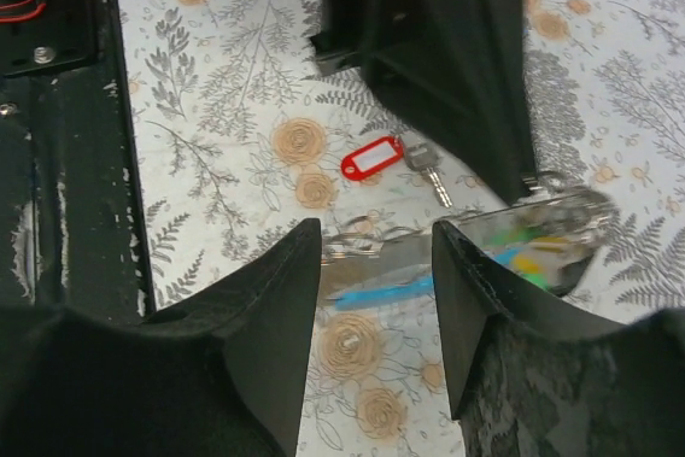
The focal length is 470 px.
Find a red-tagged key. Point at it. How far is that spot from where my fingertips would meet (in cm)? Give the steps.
Where the fingertips would meet: at (376, 232), depth ~ 14.9 cm
Red-tagged key: at (382, 152), depth ~ 34.2 cm
Forward = object depth - fingertip depth = 34.2 - 14.9 = 19.3 cm
Right of the fingertips ~ 0.4 cm
Down from the fingertips ~ -3.3 cm
Straight-line distance = sqrt(forward**2 + right**2 + down**2) = sqrt(19.3**2 + 0.4**2 + (-3.3)**2) = 19.6 cm
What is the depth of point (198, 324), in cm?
6.8
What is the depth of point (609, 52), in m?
0.396
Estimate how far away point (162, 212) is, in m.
0.317
